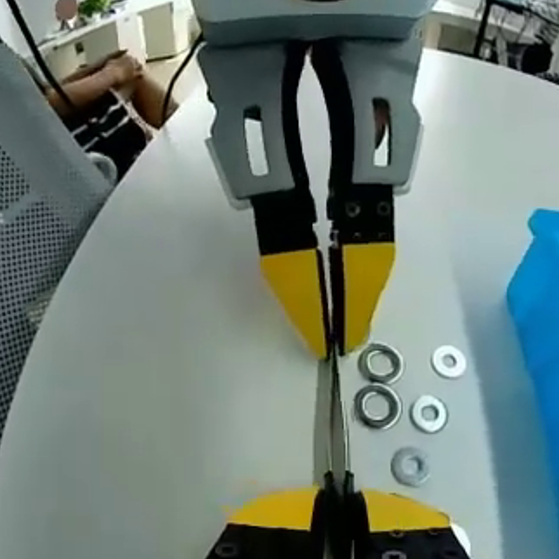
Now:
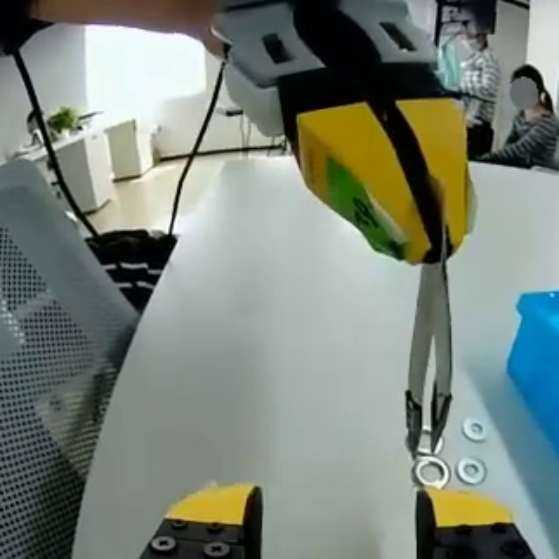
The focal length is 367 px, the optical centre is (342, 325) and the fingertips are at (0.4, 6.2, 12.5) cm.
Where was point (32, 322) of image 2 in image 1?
[2, 208]
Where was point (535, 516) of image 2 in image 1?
[493, 491]
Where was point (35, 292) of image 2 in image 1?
[6, 175]
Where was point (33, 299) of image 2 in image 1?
[5, 185]
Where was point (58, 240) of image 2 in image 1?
[33, 124]
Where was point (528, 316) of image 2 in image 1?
[542, 239]
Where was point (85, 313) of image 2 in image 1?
[58, 195]
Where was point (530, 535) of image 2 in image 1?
[472, 533]
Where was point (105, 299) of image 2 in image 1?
[79, 181]
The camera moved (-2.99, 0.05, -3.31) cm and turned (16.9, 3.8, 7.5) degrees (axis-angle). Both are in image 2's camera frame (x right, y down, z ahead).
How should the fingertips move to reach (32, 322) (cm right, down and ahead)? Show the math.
In image 1: (2, 208)
Lens distortion: too large to triangulate
Depth: about 17.8 cm
Right of the camera: about -20.4 cm
Down from the camera: about -0.2 cm
From the fingertips = (right, down, depth) - fingertips = (-20.4, -0.2, 17.8) - (0.4, 6.2, 12.5) = (-20.8, -6.4, 5.3) cm
Between the fingers? no
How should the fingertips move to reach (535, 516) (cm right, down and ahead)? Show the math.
In image 1: (493, 491)
Lens distortion: too large to triangulate
Depth: about 14.1 cm
Right of the camera: about 9.3 cm
Down from the camera: about 9.2 cm
From the fingertips = (right, down, depth) - fingertips = (9.3, 9.2, 14.1) - (0.4, 6.2, 12.5) = (8.9, 3.0, 1.6) cm
Between the fingers? no
